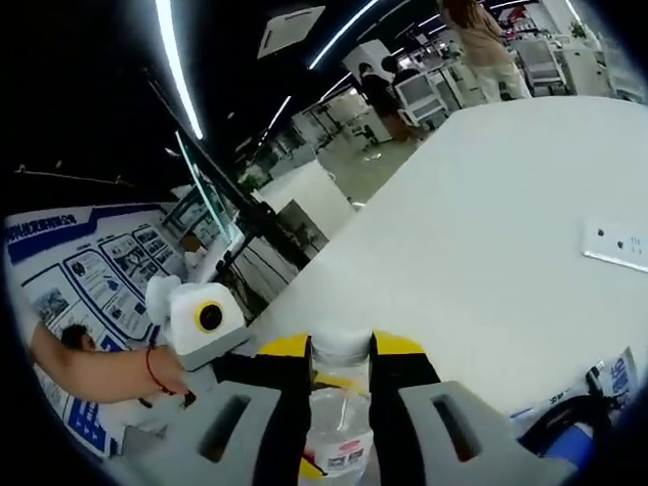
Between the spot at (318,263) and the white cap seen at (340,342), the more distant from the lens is the spot at (318,263).
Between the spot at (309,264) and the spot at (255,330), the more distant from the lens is the spot at (309,264).
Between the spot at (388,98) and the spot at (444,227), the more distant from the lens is the spot at (388,98).
